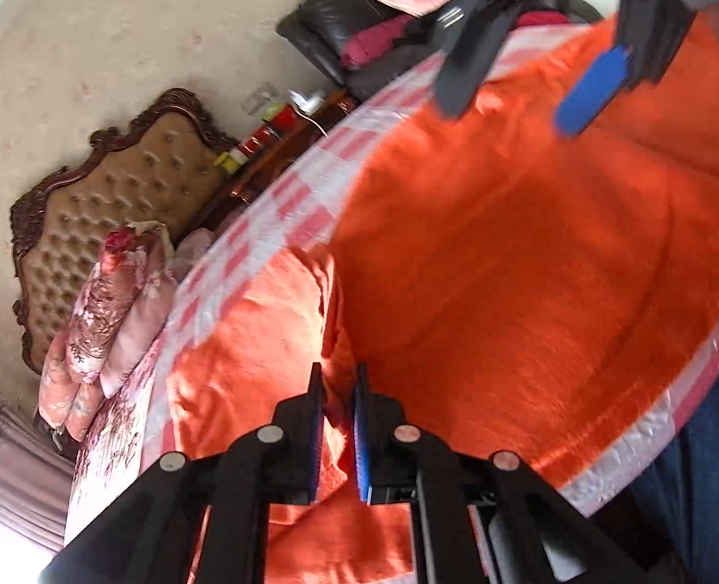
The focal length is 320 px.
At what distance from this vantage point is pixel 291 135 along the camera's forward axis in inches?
40.58

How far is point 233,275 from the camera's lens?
14.33 inches

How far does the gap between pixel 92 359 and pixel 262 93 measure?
1438 millimetres

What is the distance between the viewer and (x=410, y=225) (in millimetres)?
162

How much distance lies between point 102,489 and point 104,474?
69 mm

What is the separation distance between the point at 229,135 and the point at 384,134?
1.370 m

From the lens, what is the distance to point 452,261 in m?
0.135

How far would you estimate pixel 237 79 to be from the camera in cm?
123.2

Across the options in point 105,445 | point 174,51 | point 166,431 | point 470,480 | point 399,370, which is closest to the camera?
point 470,480

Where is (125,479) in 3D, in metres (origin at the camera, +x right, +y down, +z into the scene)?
(-0.581, 0.475, 0.541)

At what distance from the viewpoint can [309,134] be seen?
1.045 meters

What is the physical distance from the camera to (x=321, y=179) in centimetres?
36.2

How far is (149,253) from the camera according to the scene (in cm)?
108.3

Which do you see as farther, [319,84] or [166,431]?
[319,84]

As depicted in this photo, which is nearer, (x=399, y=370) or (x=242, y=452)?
(x=242, y=452)

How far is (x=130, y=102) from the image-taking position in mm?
1068

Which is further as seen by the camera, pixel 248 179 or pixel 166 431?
pixel 248 179

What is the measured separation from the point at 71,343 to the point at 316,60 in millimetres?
1596

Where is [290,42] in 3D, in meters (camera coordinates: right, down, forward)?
(-0.300, -1.166, 1.137)

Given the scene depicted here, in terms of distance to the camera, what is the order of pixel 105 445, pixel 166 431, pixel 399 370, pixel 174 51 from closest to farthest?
pixel 399 370 → pixel 166 431 → pixel 105 445 → pixel 174 51

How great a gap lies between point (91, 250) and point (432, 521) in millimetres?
1907

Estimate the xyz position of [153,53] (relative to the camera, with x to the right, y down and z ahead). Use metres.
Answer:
(-0.988, -1.187, 0.993)

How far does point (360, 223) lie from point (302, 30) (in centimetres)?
141.3
